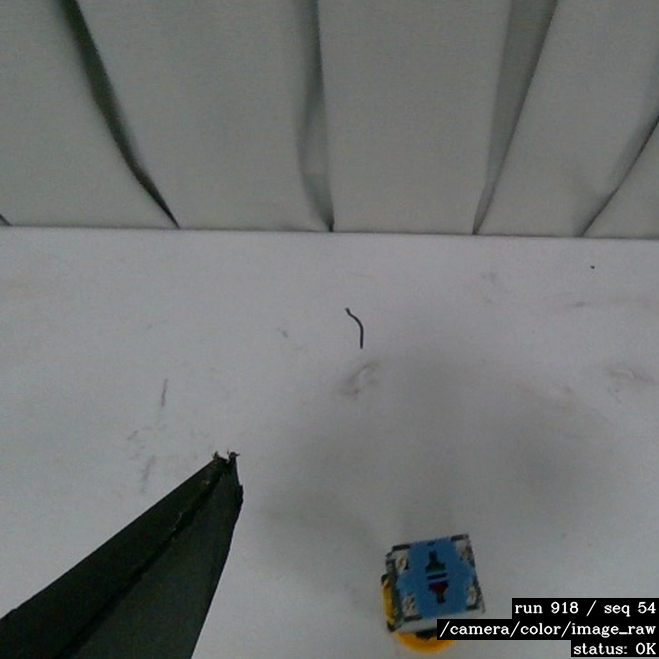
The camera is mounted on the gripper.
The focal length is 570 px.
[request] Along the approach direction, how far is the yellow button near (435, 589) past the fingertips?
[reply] 6.7 centimetres
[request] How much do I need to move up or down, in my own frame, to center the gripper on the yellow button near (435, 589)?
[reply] 12.5 centimetres down
